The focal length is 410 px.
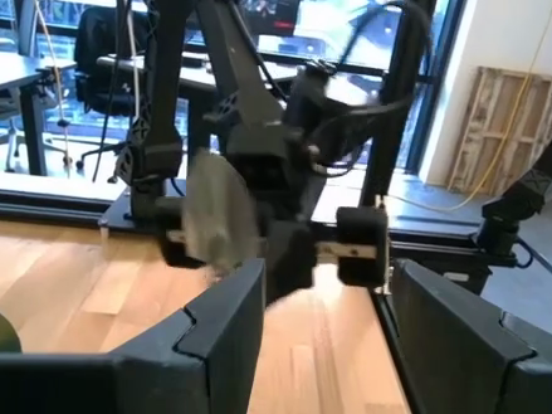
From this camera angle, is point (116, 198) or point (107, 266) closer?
point (107, 266)

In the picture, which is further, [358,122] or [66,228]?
[66,228]

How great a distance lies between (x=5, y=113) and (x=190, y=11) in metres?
2.86

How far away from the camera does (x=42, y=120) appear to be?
222.8 cm

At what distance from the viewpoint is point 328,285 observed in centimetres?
60.9

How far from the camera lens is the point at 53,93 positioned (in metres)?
2.24

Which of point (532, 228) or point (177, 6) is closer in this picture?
point (177, 6)

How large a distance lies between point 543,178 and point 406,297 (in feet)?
2.21

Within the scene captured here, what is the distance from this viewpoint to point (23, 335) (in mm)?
458

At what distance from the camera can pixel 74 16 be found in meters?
3.01

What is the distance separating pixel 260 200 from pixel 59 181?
0.62m

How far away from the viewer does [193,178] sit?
239 mm

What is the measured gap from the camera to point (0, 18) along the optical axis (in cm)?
308.0

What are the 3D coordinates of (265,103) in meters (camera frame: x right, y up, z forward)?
(-0.010, 0.106, 0.419)

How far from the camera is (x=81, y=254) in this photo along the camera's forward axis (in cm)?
60.4

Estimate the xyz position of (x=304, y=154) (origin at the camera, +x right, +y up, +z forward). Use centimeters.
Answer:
(2.1, 3.8, 29.5)

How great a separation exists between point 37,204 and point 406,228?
65.2cm

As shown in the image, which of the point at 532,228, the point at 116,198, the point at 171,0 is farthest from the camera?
the point at 532,228

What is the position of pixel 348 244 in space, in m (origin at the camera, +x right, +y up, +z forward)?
(0.053, -0.027, 0.295)

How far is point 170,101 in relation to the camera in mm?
587

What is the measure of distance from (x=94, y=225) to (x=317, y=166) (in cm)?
48.2

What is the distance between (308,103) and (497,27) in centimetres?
348.1

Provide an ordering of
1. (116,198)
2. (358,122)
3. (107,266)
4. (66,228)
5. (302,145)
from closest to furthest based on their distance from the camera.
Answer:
(302,145) → (358,122) → (107,266) → (66,228) → (116,198)
